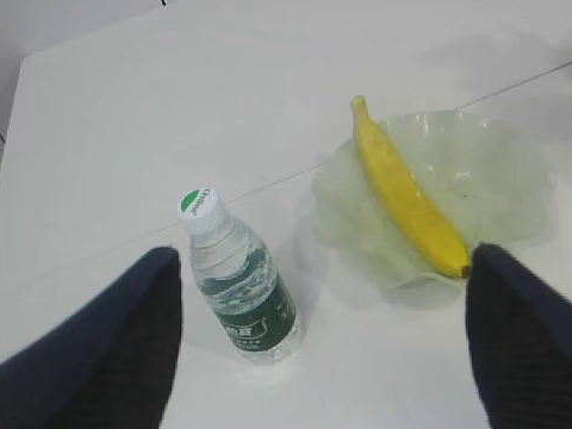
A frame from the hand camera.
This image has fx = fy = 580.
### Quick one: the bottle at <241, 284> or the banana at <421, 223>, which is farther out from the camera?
banana

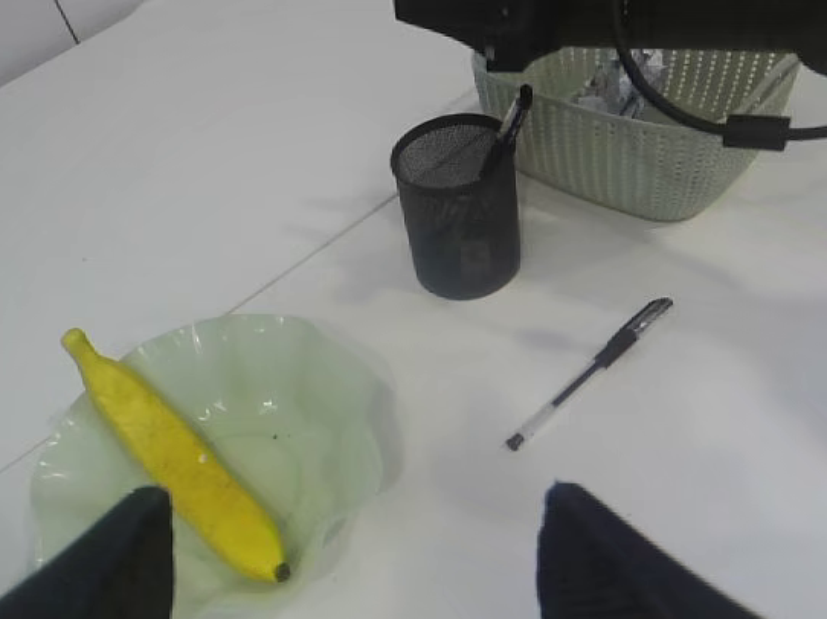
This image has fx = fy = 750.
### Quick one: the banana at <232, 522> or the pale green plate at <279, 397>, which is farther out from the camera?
pale green plate

